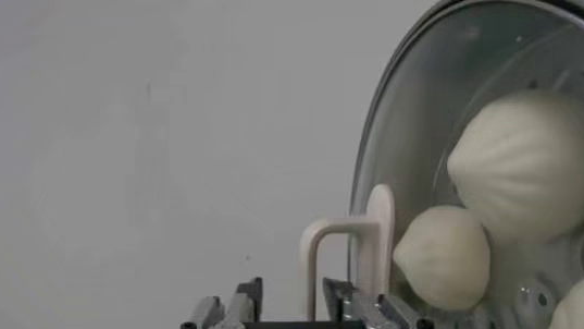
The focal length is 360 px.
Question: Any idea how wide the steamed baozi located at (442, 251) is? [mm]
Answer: I'd estimate 63 millimetres.

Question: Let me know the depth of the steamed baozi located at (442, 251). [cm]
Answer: It's roughly 24.1 centimetres from the lens.

